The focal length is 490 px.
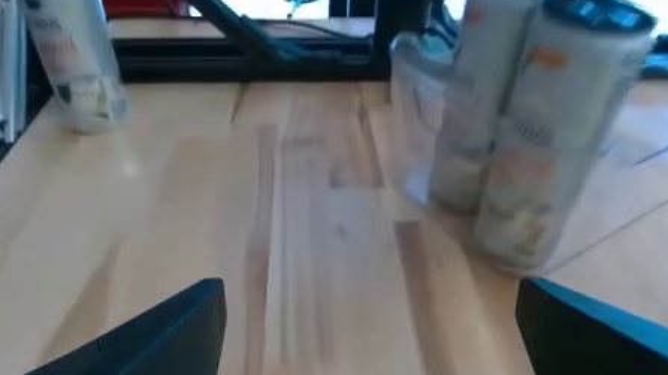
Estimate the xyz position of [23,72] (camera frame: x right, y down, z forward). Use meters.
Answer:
(-0.284, -0.105, 0.442)

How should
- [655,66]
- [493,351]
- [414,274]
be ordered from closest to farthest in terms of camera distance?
[493,351], [414,274], [655,66]

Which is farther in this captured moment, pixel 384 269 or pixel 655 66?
pixel 655 66

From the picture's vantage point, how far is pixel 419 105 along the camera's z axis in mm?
332

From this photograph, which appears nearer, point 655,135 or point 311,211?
point 311,211

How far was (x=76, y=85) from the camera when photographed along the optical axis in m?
0.40

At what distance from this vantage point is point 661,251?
1.098ft

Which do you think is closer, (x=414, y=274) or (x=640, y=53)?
(x=640, y=53)

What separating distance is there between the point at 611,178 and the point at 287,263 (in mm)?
278

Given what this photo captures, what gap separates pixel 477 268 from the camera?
318mm

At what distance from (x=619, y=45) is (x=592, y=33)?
0.043ft

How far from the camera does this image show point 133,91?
49.7 centimetres

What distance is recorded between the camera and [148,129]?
1.450 feet

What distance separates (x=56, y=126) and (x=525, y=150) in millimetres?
403

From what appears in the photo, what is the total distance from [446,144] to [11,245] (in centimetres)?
30.4

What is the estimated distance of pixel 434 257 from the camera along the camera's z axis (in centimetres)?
32.4

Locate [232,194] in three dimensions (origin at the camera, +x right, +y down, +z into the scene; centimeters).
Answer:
(-7.8, 0.6, 37.2)

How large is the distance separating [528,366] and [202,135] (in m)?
0.32

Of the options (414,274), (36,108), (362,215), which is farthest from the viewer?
(36,108)

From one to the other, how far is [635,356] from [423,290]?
0.775ft

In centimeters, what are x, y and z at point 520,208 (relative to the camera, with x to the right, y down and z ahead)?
(10.9, 1.2, 28.2)

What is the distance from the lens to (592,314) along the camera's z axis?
0.270 feet

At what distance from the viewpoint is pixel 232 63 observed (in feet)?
1.67
